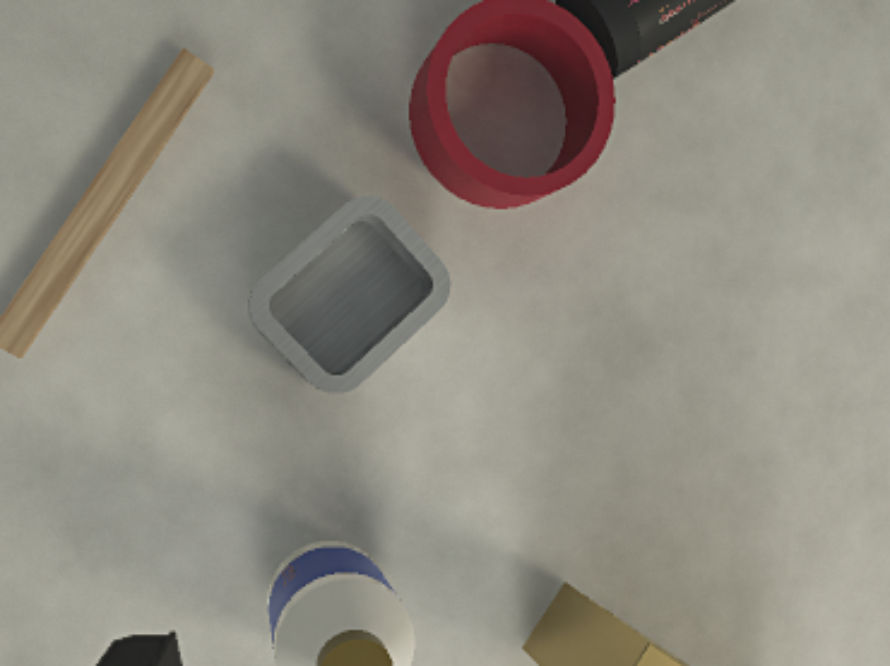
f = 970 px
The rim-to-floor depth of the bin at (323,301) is 28 mm.
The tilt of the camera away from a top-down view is 12 degrees.
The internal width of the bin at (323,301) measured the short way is 49 mm.
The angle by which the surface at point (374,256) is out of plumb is 89 degrees.
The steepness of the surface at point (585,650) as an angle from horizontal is 90 degrees.
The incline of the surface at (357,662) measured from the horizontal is 0 degrees.
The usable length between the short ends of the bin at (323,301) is 68 mm.
